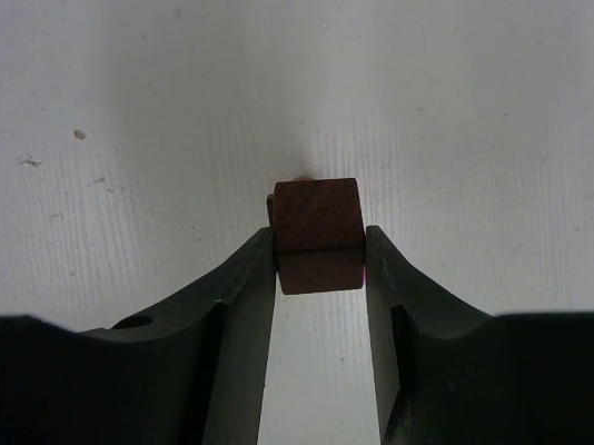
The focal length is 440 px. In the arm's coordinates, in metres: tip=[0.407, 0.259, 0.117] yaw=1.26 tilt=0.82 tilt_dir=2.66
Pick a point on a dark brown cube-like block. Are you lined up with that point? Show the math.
Dark brown cube-like block: at (318, 227)
Going straight down, the gripper lands at: (321, 238)
Error right in the image ≈ -0.002 m
Error up in the image ≈ 0.005 m
Image right, in the arm's axes = (cos(yaw), sin(yaw)) = (cos(1.26), sin(1.26)) = (0.306, 0.952)
Image up, in the arm's axes = (-sin(yaw), cos(yaw)) = (-0.952, 0.306)
Move = error right × image right + error up × image up = -0.002 × (0.306, 0.952) + 0.005 × (-0.952, 0.306) = (-0.005, 0.000) m
Target = tip + move = (0.407, 0.259) + (-0.005, 0.000) = (0.402, 0.259) m
Length of the move = √((-0.005)² + 0.000²) = 0.005 m
Lined up (within 0.02 m)? 0.005 < 0.02, so yes
